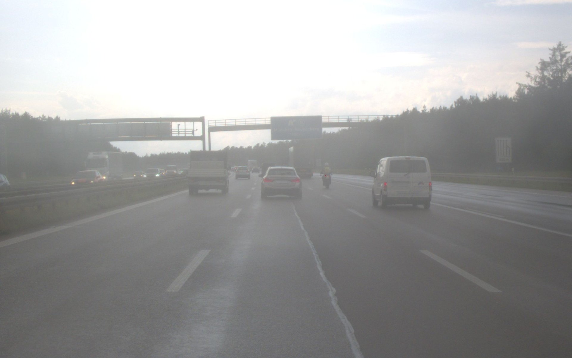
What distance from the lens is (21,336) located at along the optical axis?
930cm

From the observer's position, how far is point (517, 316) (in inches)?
405

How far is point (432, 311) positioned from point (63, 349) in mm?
4015

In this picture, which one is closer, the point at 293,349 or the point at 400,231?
the point at 293,349

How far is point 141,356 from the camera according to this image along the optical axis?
8.24m

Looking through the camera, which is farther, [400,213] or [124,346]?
[400,213]

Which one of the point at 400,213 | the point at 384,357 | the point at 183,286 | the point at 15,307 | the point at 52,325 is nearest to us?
the point at 384,357

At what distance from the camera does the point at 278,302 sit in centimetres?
1139

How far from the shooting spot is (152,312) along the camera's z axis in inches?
423

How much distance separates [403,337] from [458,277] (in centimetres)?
520

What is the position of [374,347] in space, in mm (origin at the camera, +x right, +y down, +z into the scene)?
(759, 1441, 8603)

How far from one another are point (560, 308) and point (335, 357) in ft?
12.7

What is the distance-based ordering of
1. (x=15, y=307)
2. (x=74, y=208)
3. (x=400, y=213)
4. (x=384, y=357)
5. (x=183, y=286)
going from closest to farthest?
(x=384, y=357) < (x=15, y=307) < (x=183, y=286) < (x=74, y=208) < (x=400, y=213)

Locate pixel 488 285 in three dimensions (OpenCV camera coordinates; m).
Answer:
(2.63, 1.41, 13.09)

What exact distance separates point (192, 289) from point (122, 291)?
0.88 meters

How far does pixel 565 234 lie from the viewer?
7999 centimetres

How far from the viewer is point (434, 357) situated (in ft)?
26.8

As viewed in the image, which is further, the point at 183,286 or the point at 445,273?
the point at 445,273

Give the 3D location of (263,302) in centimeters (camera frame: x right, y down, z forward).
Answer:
(-24, 142, 1153)

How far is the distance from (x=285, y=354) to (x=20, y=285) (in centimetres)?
586

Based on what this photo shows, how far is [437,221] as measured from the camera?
33.9 m

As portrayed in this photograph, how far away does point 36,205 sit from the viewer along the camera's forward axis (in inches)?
1055

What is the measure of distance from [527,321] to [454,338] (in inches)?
60.1
